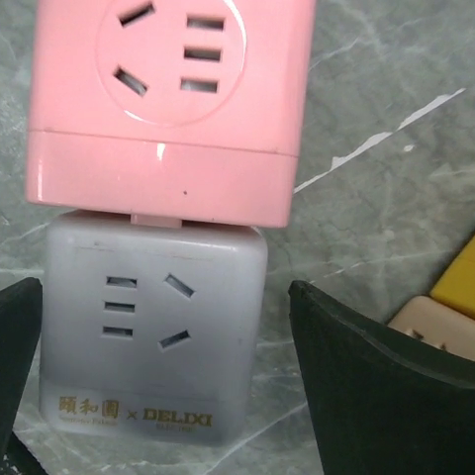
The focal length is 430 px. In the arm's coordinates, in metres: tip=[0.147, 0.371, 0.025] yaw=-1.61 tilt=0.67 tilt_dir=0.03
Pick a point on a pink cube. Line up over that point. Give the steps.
Pink cube: pixel (168, 88)
Going straight down, the gripper lands at: (164, 289)
Gap right in the picture ≈ 0.007 m
Gap up in the picture ≈ 0.060 m
Picture right, in the arm's axes = (cos(yaw), sin(yaw)) = (cos(-1.61), sin(-1.61)) = (-0.039, -0.999)
Picture up, in the arm's axes = (-sin(yaw), cos(yaw)) = (0.999, -0.039)
Move = gap right × picture right + gap up × picture up = 0.007 × (-0.039, -0.999) + 0.060 × (0.999, -0.039) = (0.060, -0.009) m
Goal = tip + move = (0.147, 0.371) + (0.060, -0.009) = (0.207, 0.362) m
Length of the move = √(0.060² + (-0.009)²) = 0.061 m
Lined up already (within 0.02 m)? 0.061 ≥ 0.02, so no
